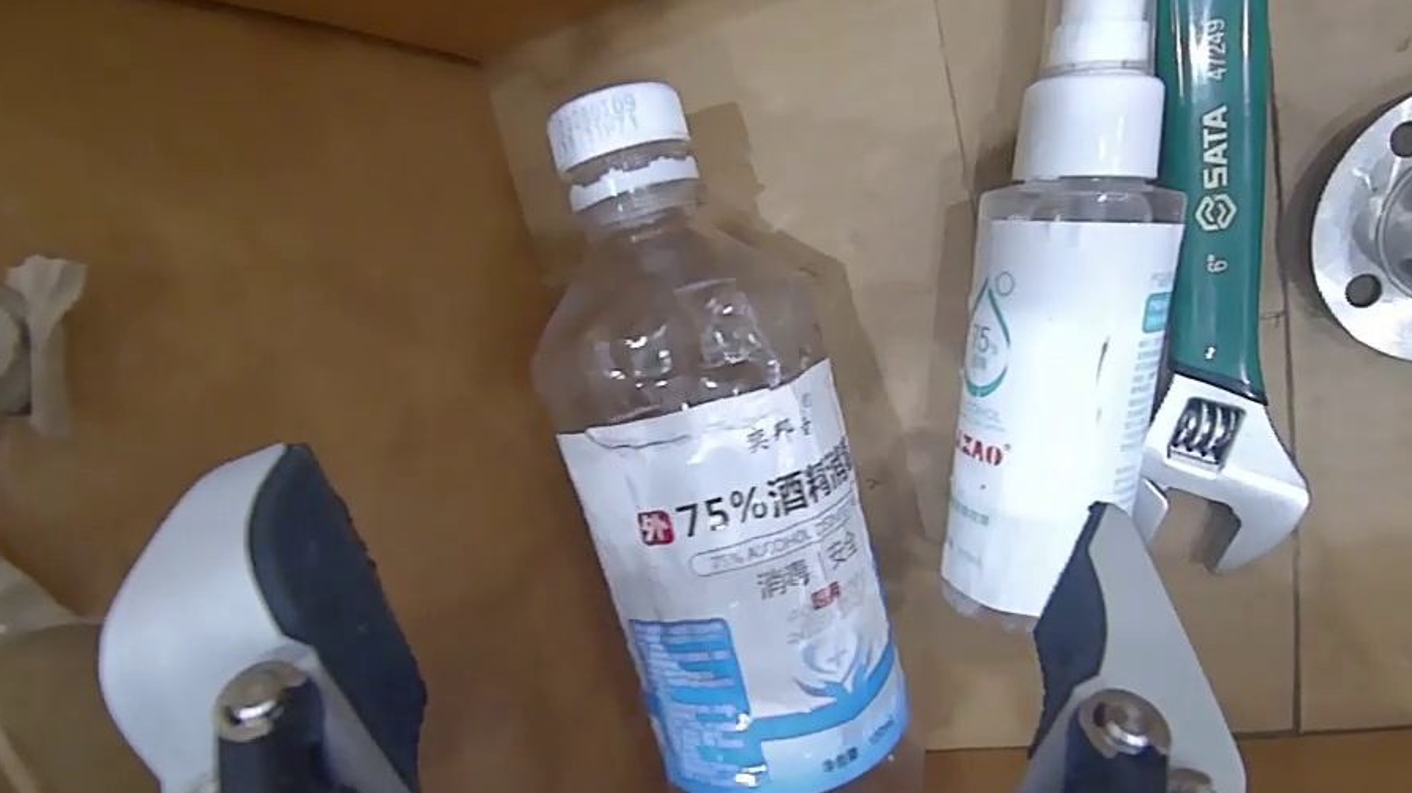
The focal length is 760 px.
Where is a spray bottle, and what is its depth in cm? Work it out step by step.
Position in the image: (1076, 250)
Edges: (976, 262), (1173, 283)
Apparent span = sqrt((1173 - 976)^2 + (283 - 262)^2) = 198 px
Real span ≈ 3.8 cm
Depth = focal length * real span / apparent span = 760 * 3.8 / 198 = 14.6 cm
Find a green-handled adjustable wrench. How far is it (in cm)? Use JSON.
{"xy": [1216, 447], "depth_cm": 16.4}
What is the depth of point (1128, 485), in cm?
16.5
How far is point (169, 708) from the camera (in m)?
0.079
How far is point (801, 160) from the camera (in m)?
0.187
